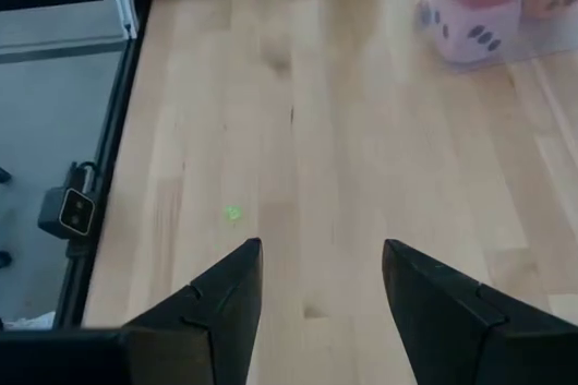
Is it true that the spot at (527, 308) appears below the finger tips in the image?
Yep
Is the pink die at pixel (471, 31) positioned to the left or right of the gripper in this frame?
right
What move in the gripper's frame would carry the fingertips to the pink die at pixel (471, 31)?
0.203 meters to the right, 0.091 meters up, 0.370 meters forward
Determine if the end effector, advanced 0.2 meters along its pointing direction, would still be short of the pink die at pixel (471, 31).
Yep
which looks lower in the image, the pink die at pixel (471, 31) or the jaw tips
The jaw tips
